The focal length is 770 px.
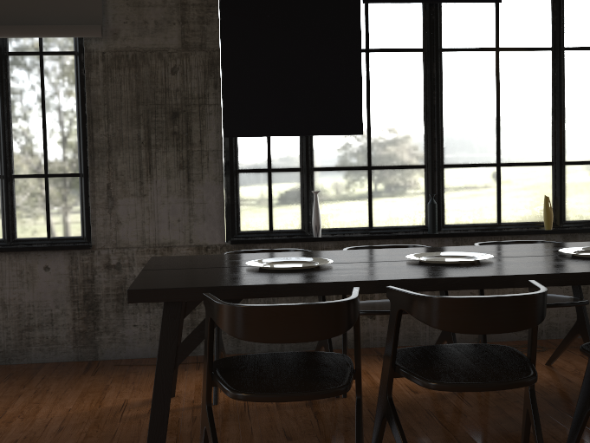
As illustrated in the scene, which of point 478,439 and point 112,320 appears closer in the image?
point 478,439

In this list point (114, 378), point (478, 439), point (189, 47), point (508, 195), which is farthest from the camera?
point (508, 195)

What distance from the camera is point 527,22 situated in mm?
6945

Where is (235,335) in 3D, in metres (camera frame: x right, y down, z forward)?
(-0.26, 0.50, 3.37)

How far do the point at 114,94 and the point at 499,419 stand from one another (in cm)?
400

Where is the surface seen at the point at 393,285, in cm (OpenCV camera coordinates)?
(51, 33, 394)

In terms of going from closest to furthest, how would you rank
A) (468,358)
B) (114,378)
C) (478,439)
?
(468,358)
(478,439)
(114,378)

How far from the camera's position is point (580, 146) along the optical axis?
7.06 m

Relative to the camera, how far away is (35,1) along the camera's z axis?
249 inches

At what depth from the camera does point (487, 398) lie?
207 inches

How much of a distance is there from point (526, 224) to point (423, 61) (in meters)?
1.76

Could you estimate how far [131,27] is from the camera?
6.47 m

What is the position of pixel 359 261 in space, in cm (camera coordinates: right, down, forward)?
(40, 25, 479)

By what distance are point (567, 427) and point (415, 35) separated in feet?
12.1

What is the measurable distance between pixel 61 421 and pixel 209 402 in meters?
1.65

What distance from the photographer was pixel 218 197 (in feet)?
21.7

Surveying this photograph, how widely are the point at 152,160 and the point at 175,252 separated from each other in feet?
2.67

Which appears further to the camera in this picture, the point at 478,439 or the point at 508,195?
the point at 508,195

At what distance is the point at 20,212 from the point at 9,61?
1280 millimetres

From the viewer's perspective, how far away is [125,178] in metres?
6.53

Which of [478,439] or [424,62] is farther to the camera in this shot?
[424,62]

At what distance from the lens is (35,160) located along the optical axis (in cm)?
654

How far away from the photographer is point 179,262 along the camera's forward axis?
196 inches
